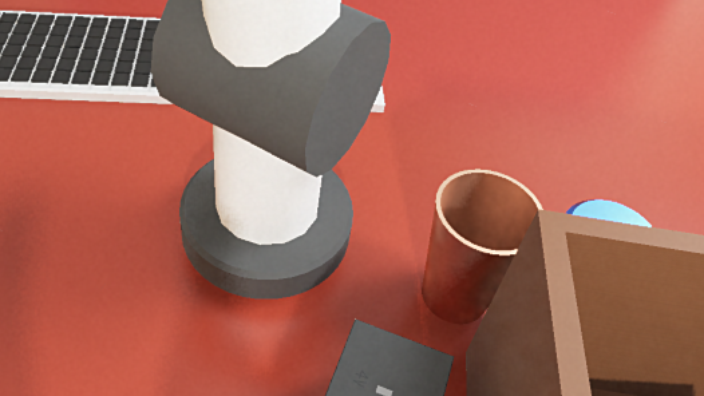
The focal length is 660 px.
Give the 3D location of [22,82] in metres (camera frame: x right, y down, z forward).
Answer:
(-0.321, -0.113, 0.627)

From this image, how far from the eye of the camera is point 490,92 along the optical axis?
2.380ft

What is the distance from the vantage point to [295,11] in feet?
1.15

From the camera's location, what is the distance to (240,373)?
480 mm

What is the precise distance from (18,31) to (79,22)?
62 mm

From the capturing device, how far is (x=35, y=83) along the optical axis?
0.63 meters

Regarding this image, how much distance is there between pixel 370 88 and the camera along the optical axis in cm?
44.5

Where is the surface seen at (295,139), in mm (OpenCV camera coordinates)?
(-34, -34, 386)

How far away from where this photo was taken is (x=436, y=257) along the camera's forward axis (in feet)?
1.59

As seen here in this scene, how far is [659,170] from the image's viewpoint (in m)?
0.68

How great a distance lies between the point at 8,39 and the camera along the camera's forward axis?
2.171 feet
